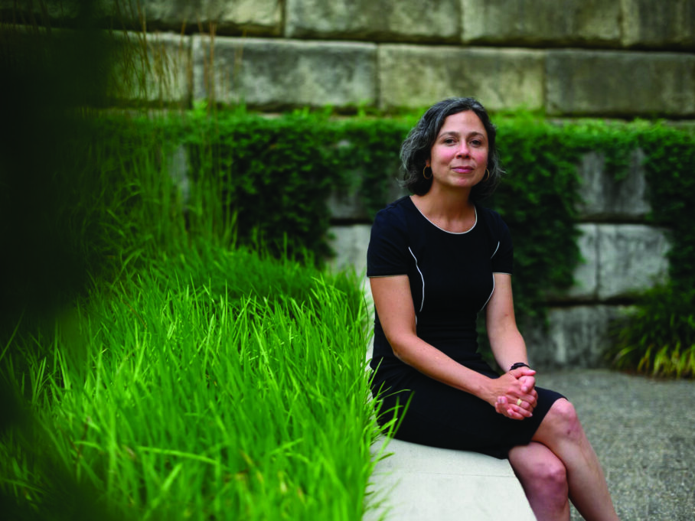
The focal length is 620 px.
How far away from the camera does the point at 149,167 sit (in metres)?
3.12

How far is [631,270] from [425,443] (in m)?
3.25

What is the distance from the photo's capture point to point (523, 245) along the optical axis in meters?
4.25

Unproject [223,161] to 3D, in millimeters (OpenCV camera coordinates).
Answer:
(-753, -606, 3783)

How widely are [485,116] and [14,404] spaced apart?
1700 mm

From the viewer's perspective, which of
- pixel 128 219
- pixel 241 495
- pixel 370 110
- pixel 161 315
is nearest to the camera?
pixel 241 495

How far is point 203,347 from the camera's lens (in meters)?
1.79

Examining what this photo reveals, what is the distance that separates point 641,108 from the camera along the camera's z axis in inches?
202

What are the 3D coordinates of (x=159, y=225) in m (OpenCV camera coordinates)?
(-0.95, -0.18, 3.13)

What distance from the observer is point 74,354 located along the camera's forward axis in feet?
4.38

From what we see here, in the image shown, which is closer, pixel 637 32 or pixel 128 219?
pixel 128 219

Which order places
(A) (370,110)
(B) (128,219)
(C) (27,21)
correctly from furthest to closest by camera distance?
(A) (370,110)
(B) (128,219)
(C) (27,21)

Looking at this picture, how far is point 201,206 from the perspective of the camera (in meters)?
3.57

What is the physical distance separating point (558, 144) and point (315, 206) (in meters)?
1.75

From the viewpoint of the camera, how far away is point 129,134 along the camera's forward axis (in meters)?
2.97

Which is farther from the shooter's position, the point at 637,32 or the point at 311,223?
the point at 637,32

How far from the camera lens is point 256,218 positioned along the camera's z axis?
3.98 meters

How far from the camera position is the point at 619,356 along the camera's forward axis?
432cm

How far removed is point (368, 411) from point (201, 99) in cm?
357

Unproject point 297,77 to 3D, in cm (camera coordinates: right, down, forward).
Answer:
(-38, -140, 474)

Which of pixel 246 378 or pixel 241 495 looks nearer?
pixel 241 495

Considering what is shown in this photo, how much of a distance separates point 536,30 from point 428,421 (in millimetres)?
4157

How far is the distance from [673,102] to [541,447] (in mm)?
4467
